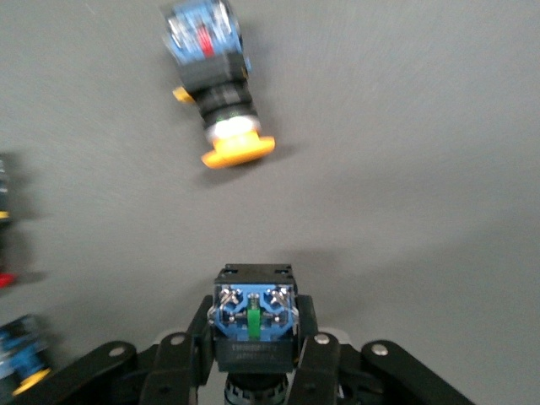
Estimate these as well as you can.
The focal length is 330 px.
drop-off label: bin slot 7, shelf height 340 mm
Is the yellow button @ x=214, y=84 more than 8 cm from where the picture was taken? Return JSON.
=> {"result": true}
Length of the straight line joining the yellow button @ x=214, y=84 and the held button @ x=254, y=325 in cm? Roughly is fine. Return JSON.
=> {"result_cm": 11}
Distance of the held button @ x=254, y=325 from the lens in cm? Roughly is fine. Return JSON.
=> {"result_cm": 13}
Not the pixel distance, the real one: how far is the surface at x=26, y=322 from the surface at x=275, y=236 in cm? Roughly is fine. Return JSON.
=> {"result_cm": 16}
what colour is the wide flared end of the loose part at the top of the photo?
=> The flared end is yellow-orange.
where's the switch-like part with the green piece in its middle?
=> It's between the gripper's fingers at the bottom of the photo.
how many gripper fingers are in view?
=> Two gripper fingers are in view.
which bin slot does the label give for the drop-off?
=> The label gives bin slot 7.
